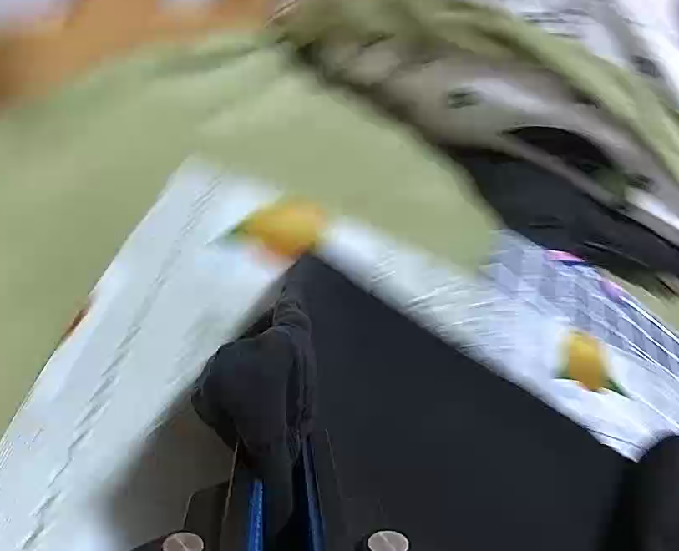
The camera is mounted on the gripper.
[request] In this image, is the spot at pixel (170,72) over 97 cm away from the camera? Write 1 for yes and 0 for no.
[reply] 0
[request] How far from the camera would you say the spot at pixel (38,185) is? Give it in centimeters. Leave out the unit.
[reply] 24.6
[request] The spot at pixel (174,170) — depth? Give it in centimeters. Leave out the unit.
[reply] 32.4
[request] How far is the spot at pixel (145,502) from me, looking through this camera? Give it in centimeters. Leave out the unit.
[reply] 14.9
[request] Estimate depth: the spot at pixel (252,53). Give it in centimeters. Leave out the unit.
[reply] 57.8
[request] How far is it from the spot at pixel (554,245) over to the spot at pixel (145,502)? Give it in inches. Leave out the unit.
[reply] 19.4
